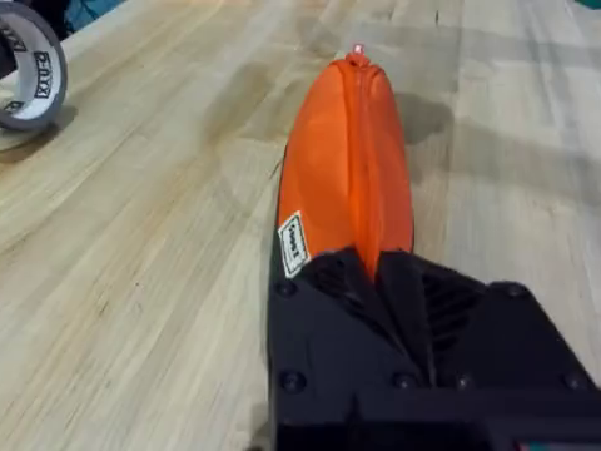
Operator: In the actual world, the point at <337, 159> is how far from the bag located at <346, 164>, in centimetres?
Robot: about 0.8 cm
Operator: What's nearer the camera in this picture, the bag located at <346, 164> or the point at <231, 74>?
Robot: the bag located at <346, 164>
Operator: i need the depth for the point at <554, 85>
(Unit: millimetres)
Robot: about 509 mm
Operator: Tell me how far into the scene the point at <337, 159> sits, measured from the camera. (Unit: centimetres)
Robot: about 24.1 cm
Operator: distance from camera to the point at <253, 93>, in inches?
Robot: about 18.2 in
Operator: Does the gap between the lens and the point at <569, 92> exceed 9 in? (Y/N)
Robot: Y
